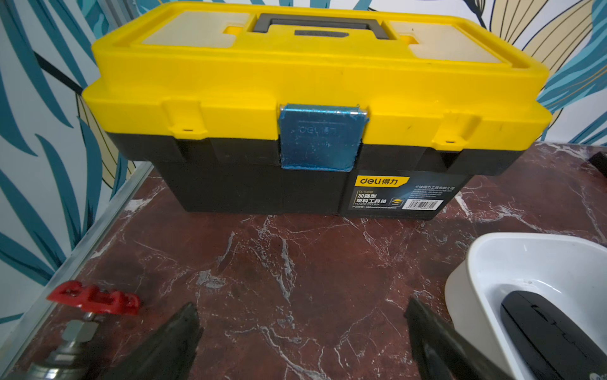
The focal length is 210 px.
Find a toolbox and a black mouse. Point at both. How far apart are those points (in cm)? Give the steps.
Toolbox: pixel (281, 110), depth ≈ 15.2 cm
Black mouse: pixel (547, 327), depth ≈ 19.4 cm
Offset across the image ≈ 29.4 cm
Depth offset = 19.4 - 15.2 = 4.2 cm
Distance = √(offset across the image² + depth offset²) = √(29.4² + 4.2²) = 29.7 cm
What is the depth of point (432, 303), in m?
0.23
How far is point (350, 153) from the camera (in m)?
0.18
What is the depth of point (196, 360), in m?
0.19
